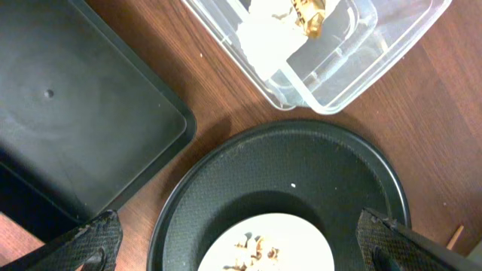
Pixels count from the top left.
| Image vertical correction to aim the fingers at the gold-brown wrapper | Up. |
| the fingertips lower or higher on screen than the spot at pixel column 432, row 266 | Higher. |
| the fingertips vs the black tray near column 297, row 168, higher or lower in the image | Lower. |
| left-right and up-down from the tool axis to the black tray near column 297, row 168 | Right by 74 mm, down by 108 mm. |
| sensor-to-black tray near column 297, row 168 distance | 323 mm. |
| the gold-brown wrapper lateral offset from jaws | Right by 75 mm. |
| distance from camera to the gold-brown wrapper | 268 mm. |
